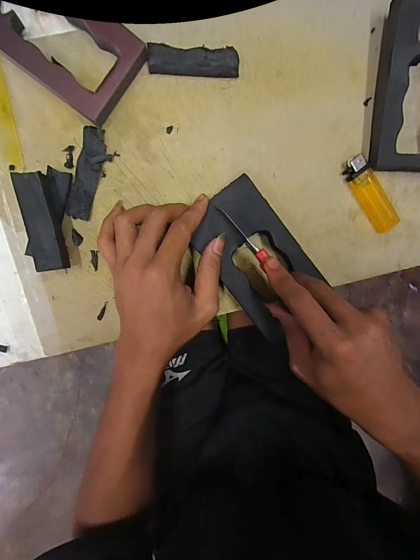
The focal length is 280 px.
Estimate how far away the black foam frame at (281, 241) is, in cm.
26.6
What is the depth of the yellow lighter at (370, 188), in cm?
28.6
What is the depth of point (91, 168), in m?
0.26
